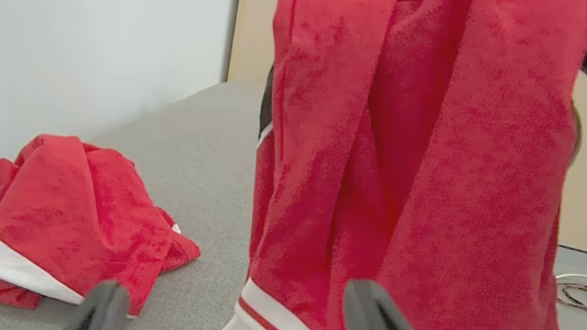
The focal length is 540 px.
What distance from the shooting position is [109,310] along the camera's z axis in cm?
8.9

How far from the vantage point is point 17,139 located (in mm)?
788

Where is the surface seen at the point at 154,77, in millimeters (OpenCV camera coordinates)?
(-314, -197, 1227)

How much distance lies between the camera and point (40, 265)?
0.377 meters

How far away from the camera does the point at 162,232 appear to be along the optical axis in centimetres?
42.5

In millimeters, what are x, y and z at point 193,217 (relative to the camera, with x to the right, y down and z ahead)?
(-104, 53, 552)

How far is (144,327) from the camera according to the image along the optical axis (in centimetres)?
39.3

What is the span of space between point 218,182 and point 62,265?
0.291 metres

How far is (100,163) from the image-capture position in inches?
17.07

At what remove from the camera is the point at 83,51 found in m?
0.925

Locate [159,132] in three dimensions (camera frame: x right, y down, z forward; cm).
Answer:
(-19.9, -4.9, 79.3)

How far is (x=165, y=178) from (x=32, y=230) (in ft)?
0.810

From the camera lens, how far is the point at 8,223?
0.392 meters

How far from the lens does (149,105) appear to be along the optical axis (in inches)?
48.56

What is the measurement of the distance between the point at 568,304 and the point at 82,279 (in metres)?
1.298
